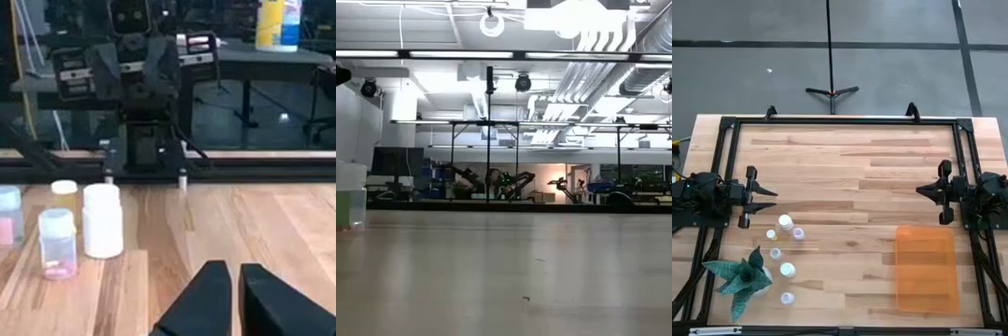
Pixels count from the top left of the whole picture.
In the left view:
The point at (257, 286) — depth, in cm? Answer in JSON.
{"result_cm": 9.0}
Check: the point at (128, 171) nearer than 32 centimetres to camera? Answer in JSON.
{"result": false}
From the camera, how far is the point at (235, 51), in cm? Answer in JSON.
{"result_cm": 130.9}
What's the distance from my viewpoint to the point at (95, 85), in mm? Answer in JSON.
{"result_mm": 592}
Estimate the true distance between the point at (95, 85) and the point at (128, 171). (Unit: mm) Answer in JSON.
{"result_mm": 190}
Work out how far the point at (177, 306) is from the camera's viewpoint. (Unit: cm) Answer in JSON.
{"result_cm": 8.1}
